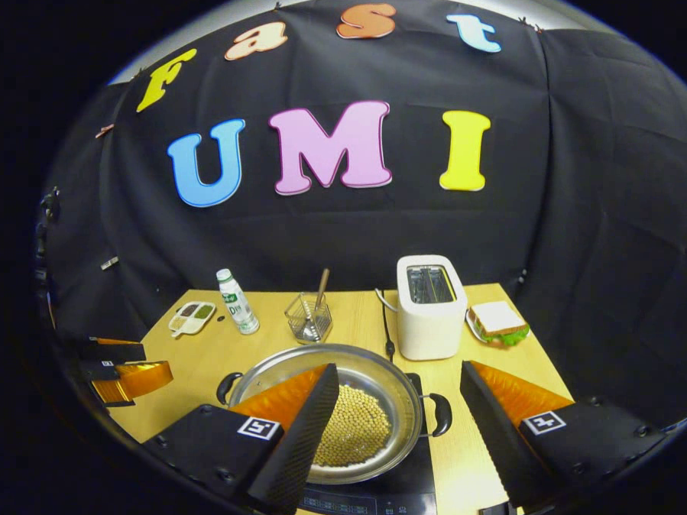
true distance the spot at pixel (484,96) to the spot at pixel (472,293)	77 centimetres
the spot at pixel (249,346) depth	59 centimetres
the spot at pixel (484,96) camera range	56 centimetres
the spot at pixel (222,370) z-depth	50 centimetres
